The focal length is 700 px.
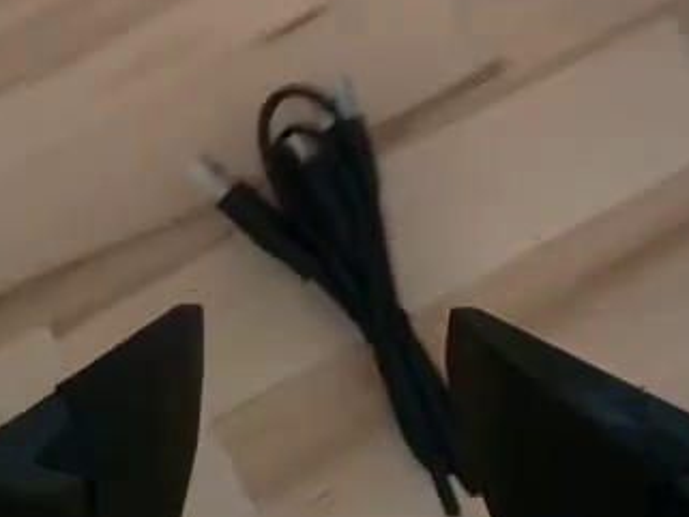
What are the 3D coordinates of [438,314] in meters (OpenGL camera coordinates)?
(0.026, -0.016, -0.202)

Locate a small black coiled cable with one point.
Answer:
[342, 237]

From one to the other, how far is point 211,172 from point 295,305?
4.4 centimetres

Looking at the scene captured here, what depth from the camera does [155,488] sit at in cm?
7.7

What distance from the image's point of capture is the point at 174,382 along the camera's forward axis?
0.08m

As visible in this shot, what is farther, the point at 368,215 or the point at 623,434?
the point at 368,215

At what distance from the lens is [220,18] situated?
0.19 m

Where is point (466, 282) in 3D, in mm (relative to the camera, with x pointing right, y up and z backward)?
(34, -6, -202)

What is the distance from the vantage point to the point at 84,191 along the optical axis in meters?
0.19

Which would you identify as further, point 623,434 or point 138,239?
point 138,239

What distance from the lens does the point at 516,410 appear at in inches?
3.36

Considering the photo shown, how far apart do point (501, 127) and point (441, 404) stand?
80 mm

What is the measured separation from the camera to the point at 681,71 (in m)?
0.21

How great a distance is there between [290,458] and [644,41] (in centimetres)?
15.6

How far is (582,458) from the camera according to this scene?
0.07 m

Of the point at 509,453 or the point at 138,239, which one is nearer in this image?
the point at 509,453

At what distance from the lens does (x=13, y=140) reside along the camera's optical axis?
187 mm
